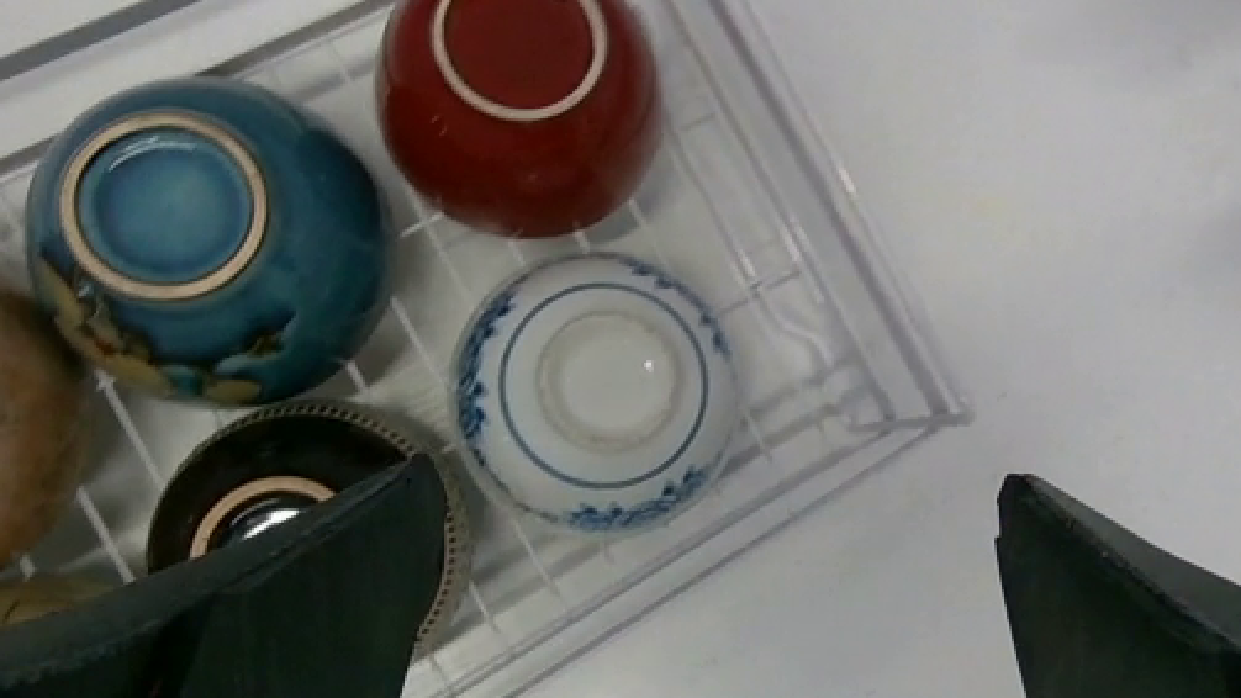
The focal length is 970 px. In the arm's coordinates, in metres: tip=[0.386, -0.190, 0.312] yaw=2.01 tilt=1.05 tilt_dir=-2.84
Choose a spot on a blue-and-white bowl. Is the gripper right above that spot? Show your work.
Blue-and-white bowl: at (593, 388)
Where the gripper would land: (607, 506)
Offset right in the image ≈ -0.008 m
Offset up in the image ≈ 0.041 m
Image right, in the arm's axes = (cos(yaw), sin(yaw)) = (cos(2.01), sin(2.01)) = (-0.425, 0.905)
Image up, in the arm's axes = (-sin(yaw), cos(yaw)) = (-0.905, -0.425)
Move = offset right × image right + offset up × image up = -0.008 × (-0.425, 0.905) + 0.041 × (-0.905, -0.425) = (-0.034, -0.025) m
New position = tip + move = (0.386, -0.190) + (-0.034, -0.025) = (0.352, -0.215) m
Length of the move = √((-0.034)² + (-0.025)²) = 0.042 m
Lined up (within 0.02 m)? 0.042 ≥ 0.02, so no
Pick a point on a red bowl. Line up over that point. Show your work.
Red bowl: at (519, 87)
Where the gripper would land: (607, 506)
Offset right in the image ≈ -0.038 m
Offset up in the image ≈ 0.145 m
Image right, in the arm's axes = (cos(yaw), sin(yaw)) = (cos(2.01), sin(2.01)) = (-0.425, 0.905)
Image up, in the arm's axes = (-sin(yaw), cos(yaw)) = (-0.905, -0.425)
Move = offset right × image right + offset up × image up = -0.038 × (-0.425, 0.905) + 0.145 × (-0.905, -0.425) = (-0.115, -0.096) m
New position = tip + move = (0.386, -0.190) + (-0.115, -0.096) = (0.271, -0.286) m
Length of the move = √((-0.115)² + (-0.096)²) = 0.150 m
Lined up to begin with (within 0.02 m)? 0.150 ≥ 0.02, so no
